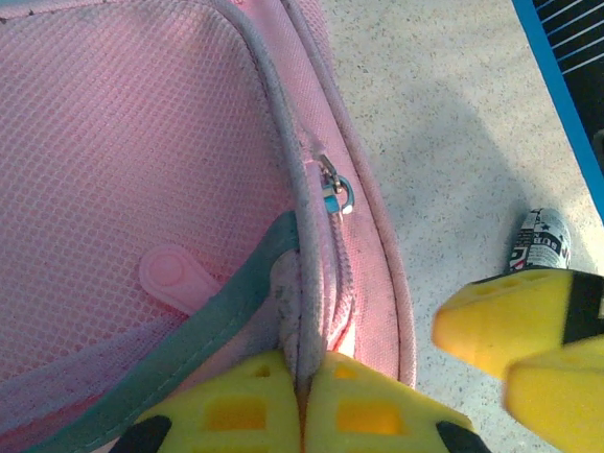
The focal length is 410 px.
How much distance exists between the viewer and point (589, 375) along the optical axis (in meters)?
0.10

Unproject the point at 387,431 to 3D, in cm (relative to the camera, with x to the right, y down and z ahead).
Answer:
(1.5, 3.5, 7.0)

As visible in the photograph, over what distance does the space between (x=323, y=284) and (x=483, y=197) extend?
1.154 ft

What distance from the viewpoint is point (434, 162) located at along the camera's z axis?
363 millimetres

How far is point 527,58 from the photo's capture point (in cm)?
48.8

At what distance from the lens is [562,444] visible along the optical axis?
0.334ft

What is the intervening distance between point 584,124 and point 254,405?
63.9cm

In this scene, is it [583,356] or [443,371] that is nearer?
[583,356]

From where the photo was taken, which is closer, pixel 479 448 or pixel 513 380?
pixel 479 448

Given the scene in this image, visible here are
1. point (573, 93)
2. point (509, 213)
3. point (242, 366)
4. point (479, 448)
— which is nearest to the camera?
point (479, 448)

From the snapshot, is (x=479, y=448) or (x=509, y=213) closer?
(x=479, y=448)

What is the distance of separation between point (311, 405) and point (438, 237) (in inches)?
11.92

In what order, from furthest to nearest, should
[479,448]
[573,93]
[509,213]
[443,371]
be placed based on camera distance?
[573,93] > [509,213] > [443,371] > [479,448]

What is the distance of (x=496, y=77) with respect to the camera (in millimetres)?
444

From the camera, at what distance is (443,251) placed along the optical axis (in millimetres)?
347

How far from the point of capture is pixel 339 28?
330 millimetres

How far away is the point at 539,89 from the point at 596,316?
1.362ft

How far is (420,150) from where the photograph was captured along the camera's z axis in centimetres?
35.5

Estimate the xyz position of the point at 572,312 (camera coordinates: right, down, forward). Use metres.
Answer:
(0.113, 0.036, 0.169)

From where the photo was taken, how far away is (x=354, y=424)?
7.0 centimetres

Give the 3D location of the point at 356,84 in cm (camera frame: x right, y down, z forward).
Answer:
(4.4, -11.5, 32.9)

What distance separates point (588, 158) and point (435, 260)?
1.122ft

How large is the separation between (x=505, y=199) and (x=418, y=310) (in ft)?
0.56
